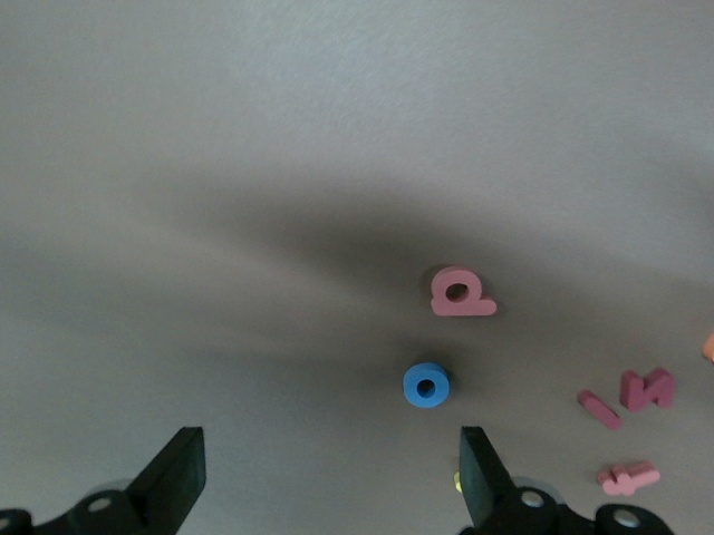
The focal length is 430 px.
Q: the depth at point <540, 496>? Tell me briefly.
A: From the viewpoint of this photo, point <540, 496> is 0.103 m away.
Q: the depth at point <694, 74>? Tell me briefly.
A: From the viewpoint of this photo, point <694, 74> is 0.188 m away.
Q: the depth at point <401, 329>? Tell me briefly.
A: From the viewpoint of this photo, point <401, 329> is 0.229 m away.
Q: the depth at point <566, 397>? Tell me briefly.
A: From the viewpoint of this photo, point <566, 397> is 0.243 m away.
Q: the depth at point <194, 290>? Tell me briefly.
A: From the viewpoint of this photo, point <194, 290> is 0.223 m away.
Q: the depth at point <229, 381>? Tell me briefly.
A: From the viewpoint of this photo, point <229, 381> is 0.240 m away.
